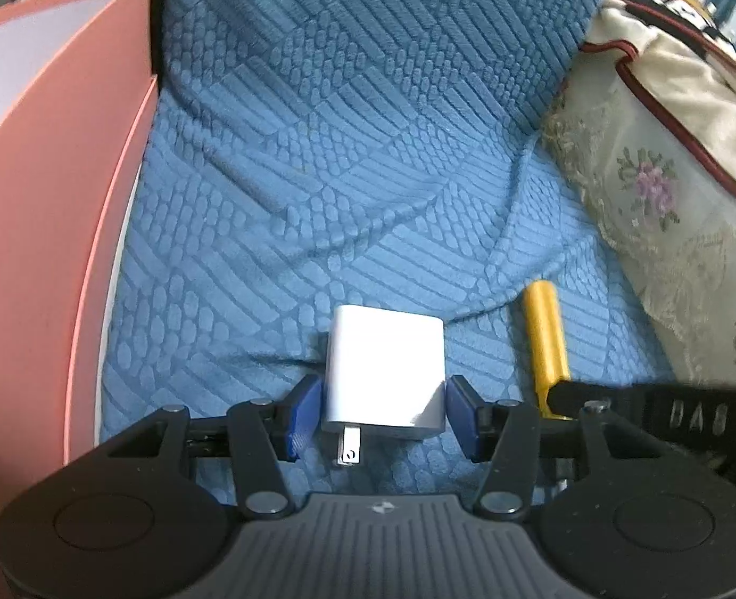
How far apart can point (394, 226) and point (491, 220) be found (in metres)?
0.076

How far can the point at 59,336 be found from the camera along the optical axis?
128 millimetres

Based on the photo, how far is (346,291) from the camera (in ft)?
0.725

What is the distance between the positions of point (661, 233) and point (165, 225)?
0.352 m

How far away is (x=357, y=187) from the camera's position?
0.264 metres

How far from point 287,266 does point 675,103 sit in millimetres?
325

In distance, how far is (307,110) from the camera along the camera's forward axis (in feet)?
0.957

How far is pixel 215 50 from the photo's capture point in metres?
0.245

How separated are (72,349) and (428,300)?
0.184 m

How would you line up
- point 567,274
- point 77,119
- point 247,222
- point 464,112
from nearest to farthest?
point 77,119
point 247,222
point 567,274
point 464,112

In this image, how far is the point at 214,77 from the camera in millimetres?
259

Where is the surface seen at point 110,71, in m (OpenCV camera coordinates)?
(-0.139, -0.119, 0.160)

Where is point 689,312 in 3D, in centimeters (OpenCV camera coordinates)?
(23.7, 1.1, 23.5)

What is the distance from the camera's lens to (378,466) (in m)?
0.175

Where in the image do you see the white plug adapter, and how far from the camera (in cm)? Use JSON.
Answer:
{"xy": [386, 370], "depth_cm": 14.8}

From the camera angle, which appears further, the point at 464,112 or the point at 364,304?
the point at 464,112

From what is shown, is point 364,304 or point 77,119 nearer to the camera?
point 77,119

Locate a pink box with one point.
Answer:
(40,234)

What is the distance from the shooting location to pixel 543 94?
0.337m
